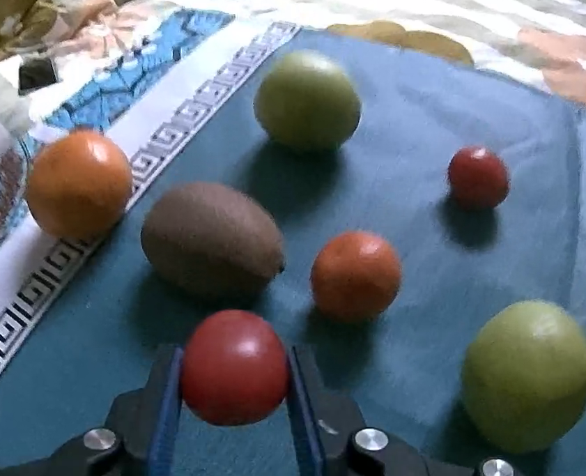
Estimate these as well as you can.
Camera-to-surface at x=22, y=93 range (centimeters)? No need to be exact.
Roughly 64 centimeters from the viewpoint.
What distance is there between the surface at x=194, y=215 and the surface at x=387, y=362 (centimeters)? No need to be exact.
Best guess: 10 centimeters.
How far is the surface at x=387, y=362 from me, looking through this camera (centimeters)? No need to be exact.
That's 17 centimeters.
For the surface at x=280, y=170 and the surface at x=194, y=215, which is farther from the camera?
I think the surface at x=280, y=170.
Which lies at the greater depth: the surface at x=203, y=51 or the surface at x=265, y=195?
That's the surface at x=203, y=51.
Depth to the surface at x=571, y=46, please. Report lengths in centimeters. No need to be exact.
It's roughly 63 centimeters from the lens.
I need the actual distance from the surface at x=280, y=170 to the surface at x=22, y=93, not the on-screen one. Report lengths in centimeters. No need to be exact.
I'd say 68 centimeters.
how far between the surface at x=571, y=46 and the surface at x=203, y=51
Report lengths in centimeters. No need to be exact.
roughly 73 centimeters
